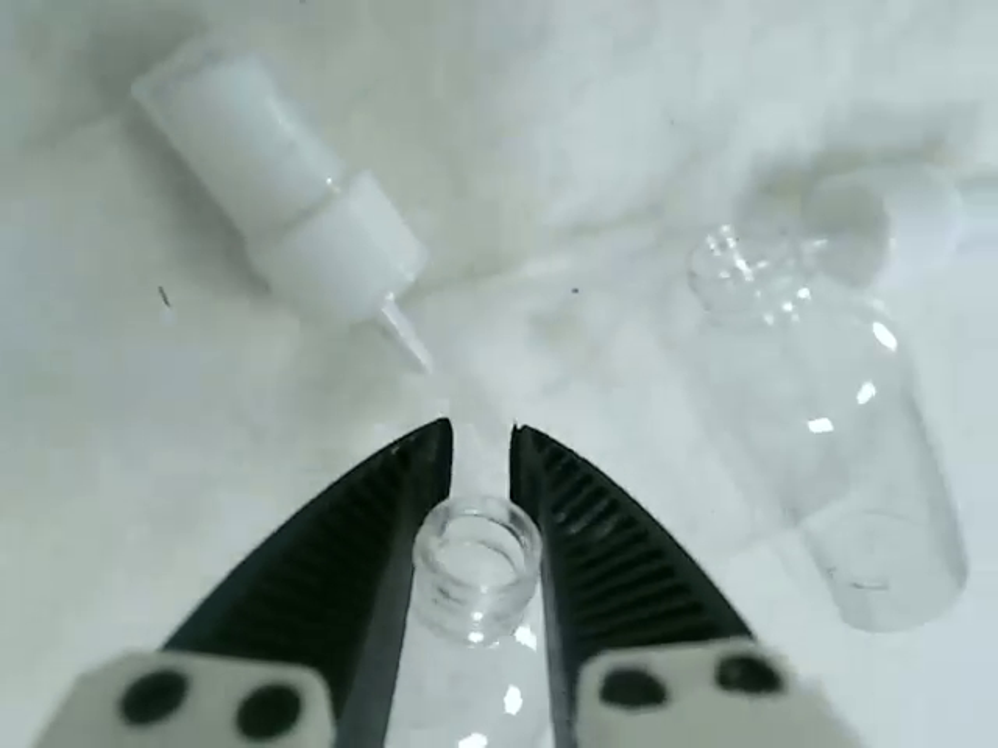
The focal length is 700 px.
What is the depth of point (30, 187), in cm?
11.3
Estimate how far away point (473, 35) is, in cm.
12.1
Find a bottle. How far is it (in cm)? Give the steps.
Location: (805, 381)
Edge pixels: (730, 467), (913, 383)
Size in the image = sqrt((913 - 730)^2 + (467 - 383)^2) = 201 px
Physical size: about 5.2 cm
Distance from the camera = focal length * physical size / size in the image = 700 * 5.2 / 201 = 18.1 cm
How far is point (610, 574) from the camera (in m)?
0.100
